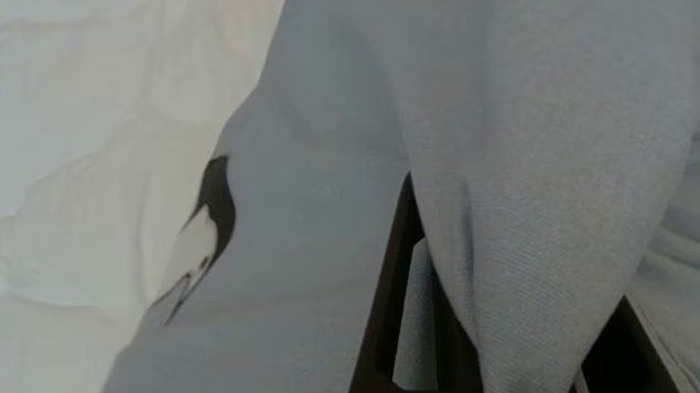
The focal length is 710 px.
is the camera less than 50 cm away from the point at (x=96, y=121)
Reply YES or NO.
NO

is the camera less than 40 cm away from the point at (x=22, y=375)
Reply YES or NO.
NO

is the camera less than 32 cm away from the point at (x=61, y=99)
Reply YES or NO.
NO

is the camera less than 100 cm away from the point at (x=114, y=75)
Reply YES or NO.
YES

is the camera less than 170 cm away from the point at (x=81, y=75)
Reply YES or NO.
YES

